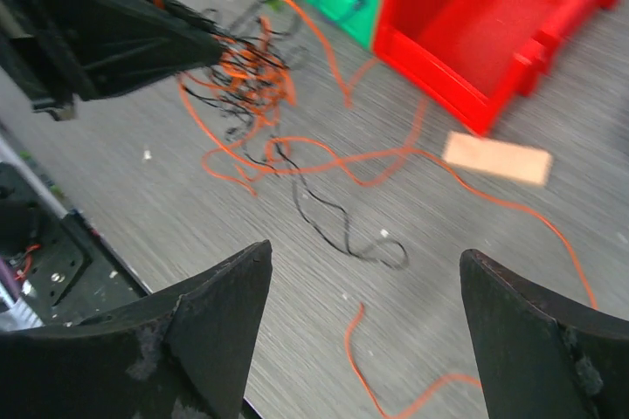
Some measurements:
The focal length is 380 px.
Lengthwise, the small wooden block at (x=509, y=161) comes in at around 7.7 cm.
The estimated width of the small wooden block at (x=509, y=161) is 2.5 cm.
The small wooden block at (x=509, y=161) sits 27.9 cm from the camera.
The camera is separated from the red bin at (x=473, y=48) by 31.3 cm.
